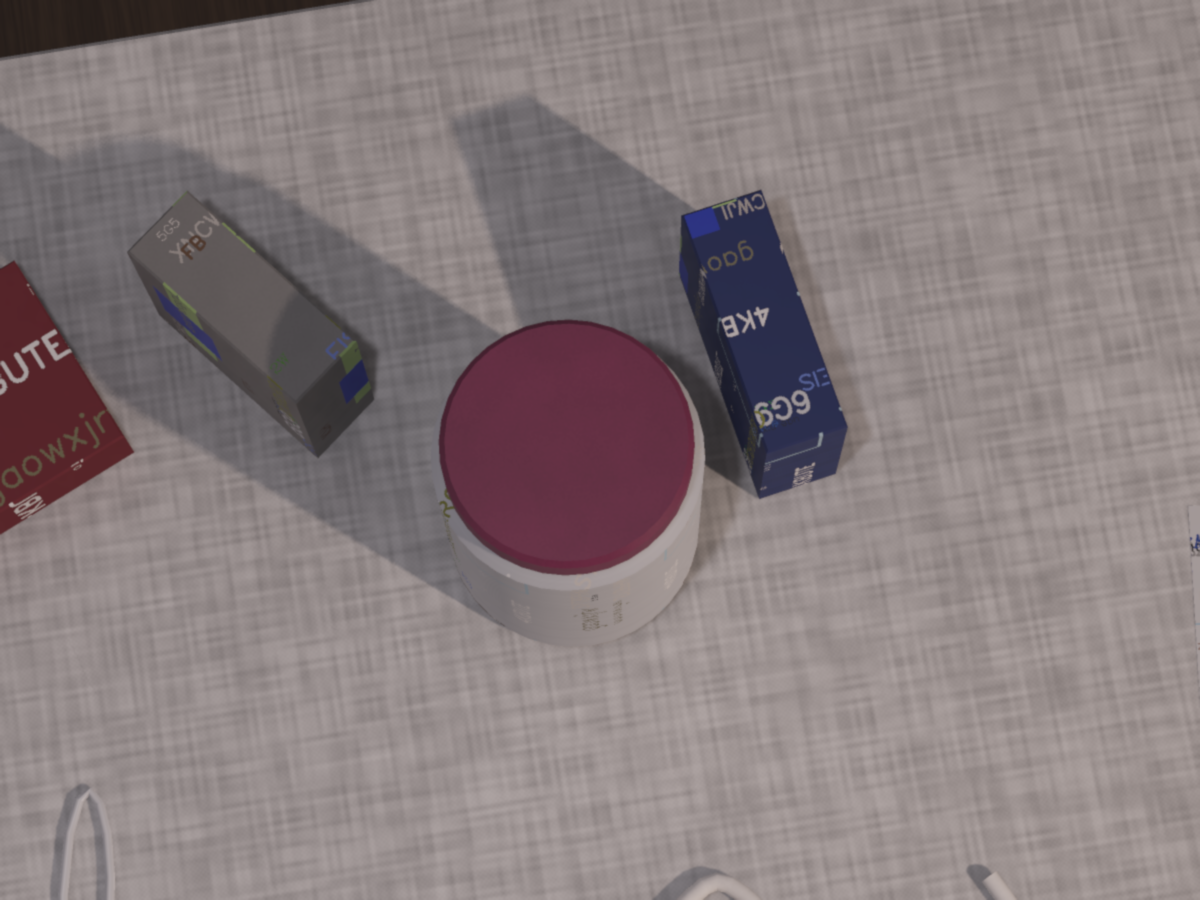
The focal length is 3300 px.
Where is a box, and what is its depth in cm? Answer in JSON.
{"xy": [252, 324], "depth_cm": 111.5}
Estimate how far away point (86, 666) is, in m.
1.169
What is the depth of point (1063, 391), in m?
1.189
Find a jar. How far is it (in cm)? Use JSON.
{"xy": [569, 481], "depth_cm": 105.1}
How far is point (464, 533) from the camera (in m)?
1.066
